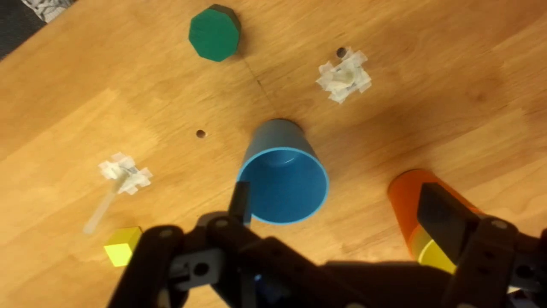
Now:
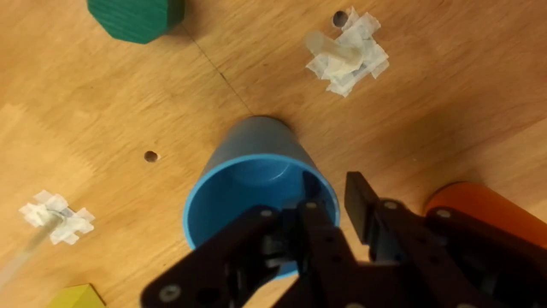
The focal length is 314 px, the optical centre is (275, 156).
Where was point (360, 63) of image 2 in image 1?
[352, 82]
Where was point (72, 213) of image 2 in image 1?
[136, 170]
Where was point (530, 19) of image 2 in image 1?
[464, 63]
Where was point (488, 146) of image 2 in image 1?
[435, 145]
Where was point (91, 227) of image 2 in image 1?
[148, 183]
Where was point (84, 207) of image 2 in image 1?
[146, 167]
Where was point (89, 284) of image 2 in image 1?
[138, 226]
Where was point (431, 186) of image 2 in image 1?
[395, 171]
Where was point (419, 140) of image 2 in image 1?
[389, 138]
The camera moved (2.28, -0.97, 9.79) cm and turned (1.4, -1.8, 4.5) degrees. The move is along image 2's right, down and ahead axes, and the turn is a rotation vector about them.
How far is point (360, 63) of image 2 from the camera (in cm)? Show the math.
In image 1: (352, 82)
Lens distortion: small
Without the rotation = (352, 82) rotated by (-1.4, 1.8, -4.5) degrees = (356, 83)
Shift in y = 83 - 63 = 20 px
Pixels from centre = 83 - 156 = -73 px
Depth = (focal length * move down - pixels from centre * move ahead) / shift = (314 * (-0.97) - (-73) * 9.79) / 20 = (-304.58 - (-714.67)) / 20 = 410.09 / 20 = 20.5 cm
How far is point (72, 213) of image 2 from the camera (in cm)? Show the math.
In image 1: (136, 170)
Lens distortion: small
Without the rotation = (136, 170) rotated by (-1.4, 1.8, -4.5) degrees = (149, 188)
Shift in x = 149 - 72 = 77 px
Pixels from centre = 149 - 275 = -126 px
Depth = (focal length * move right - pixels from centre * move ahead) / shift = (314 * 2.28 - (-126) * 9.79) / 77 = (715.92 - (-1233.54)) / 77 = 1949.46 / 77 = 25.3 cm
